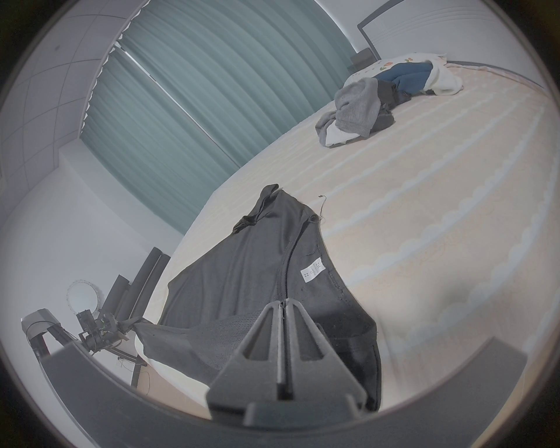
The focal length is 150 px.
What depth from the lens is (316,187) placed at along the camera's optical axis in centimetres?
30.2

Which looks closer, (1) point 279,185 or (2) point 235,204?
(1) point 279,185

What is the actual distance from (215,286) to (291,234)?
0.672ft

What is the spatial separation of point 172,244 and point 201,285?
7.818 feet

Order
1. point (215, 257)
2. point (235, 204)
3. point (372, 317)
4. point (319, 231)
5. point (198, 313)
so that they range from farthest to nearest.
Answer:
point (235, 204), point (215, 257), point (198, 313), point (319, 231), point (372, 317)

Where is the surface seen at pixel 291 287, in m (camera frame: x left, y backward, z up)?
(-0.016, -0.190, -0.083)

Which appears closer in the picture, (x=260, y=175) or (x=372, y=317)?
(x=372, y=317)

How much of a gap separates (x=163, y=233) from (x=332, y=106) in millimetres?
2711

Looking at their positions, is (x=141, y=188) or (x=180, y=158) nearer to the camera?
(x=180, y=158)

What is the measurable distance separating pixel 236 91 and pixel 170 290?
164.1 cm

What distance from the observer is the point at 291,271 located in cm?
20.9

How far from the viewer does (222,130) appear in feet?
4.480

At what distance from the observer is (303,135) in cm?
66.5

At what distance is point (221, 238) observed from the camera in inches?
18.34

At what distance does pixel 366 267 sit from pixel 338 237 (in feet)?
0.192

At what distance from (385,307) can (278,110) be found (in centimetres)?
165.8

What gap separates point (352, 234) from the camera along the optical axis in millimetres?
183

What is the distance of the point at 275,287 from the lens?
0.664ft

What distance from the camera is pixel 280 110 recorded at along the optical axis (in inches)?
49.84

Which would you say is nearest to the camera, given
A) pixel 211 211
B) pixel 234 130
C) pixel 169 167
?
pixel 211 211

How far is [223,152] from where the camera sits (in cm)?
152.5

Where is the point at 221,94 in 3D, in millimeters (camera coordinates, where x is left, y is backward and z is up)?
(559, -1122, 1239)

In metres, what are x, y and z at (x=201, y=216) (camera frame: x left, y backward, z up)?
(0.574, -1.030, 0.057)
